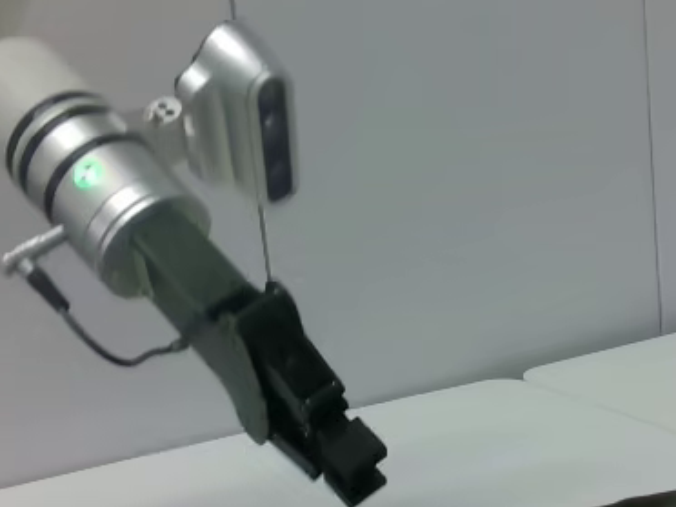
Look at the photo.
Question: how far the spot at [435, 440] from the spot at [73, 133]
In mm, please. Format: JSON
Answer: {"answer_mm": 385}

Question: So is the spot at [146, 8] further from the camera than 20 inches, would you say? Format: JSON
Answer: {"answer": true}

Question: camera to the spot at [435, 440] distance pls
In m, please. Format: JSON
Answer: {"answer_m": 0.820}

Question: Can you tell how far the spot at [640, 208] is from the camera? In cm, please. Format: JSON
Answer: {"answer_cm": 103.2}

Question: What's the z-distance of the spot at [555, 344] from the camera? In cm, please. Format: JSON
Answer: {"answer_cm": 101.4}

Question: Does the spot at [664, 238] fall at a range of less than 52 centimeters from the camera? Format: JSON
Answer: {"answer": false}

